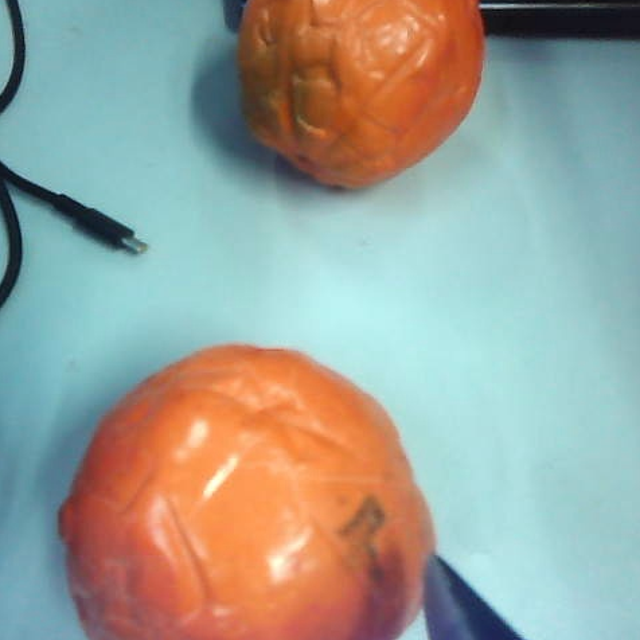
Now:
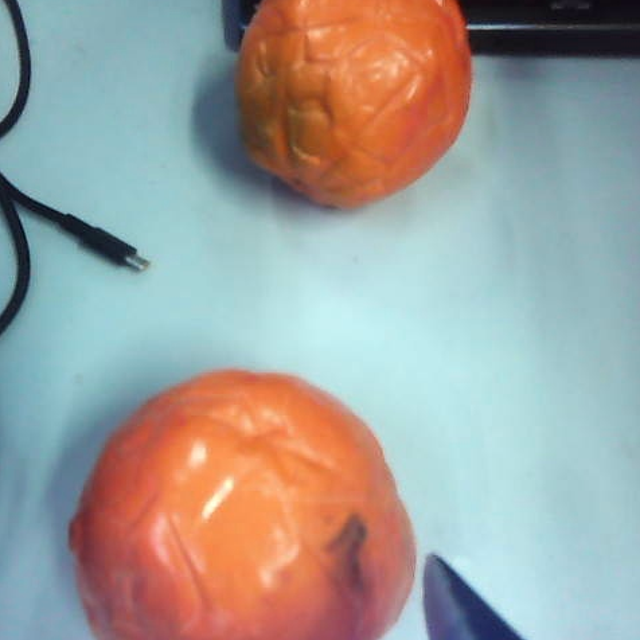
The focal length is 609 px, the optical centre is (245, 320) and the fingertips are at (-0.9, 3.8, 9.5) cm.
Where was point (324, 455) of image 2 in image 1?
[336, 431]
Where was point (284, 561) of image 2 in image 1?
[294, 545]
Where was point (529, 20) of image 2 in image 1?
[539, 0]
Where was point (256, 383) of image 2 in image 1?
[261, 357]
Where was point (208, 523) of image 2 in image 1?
[210, 503]
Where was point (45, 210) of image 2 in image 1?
[36, 189]
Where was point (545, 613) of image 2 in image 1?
[570, 616]
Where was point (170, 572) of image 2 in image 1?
[168, 558]
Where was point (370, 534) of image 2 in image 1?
[388, 519]
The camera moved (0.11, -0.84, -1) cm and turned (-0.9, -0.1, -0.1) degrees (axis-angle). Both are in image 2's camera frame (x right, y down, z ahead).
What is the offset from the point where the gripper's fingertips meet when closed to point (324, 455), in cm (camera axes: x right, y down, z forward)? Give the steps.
Same point in image 1: (336, 431)
Lens distortion: small
With the camera's turn undone = (336, 431) rotated by (0.9, 0.1, 0.1) degrees = (337, 421)
Shift in y = 421 − 455 = -34 px
Pixels from centre = 421 − 320 = 101 px
Depth = (focal length × move down − pixels from centre × move ahead) / shift = (609 × (-0.84) − 101 × (-1)) / (-34) = (-511.56 − (-101)) / (-34) = -410.56 / (-34) = 12.1 cm
Right of the camera = (x − centre x) × depth / focal length = (324 − 245) × 12.1 / 609 = 1.6 cm
Down from the camera = (y − centre y) × depth / focal length = (455 − 320) × 12.1 / 609 = 2.7 cm
Offset = (right, down, depth) − fingertips = (1.6, 2.7, 12.1) − (-0.9, 3.8, 9.5) = (2.5, -1.1, 2.6) cm
Between the fingers? no
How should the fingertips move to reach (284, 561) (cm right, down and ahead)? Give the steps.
Same point in image 1: (294, 545)
Lens distortion: small
With the camera's turn undone = (294, 545) rotated by (0.9, 0.1, 0.1) degrees = (294, 534)
Shift in y = 534 − 561 = -27 px
Pixels from centre = 534 − 320 = 214 px
Depth = (focal length × move down − pixels from centre × move ahead) / shift = (609 × (-0.84) − 214 × (-1)) / (-27) = (-511.56 − (-214)) / (-27) = -297.56 / (-27) = 11.0 cm
Right of the camera = (x − centre x) × depth / focal length = (284 − 245) × 11.0 / 609 = 0.7 cm
Down from the camera = (y − centre y) × depth / focal length = (561 − 320) × 11.0 / 609 = 4.4 cm
Offset = (right, down, depth) − fingertips = (0.7, 4.4, 11.0) − (-0.9, 3.8, 9.5) = (1.6, 0.6, 1.5) cm
Between the fingers? maybe
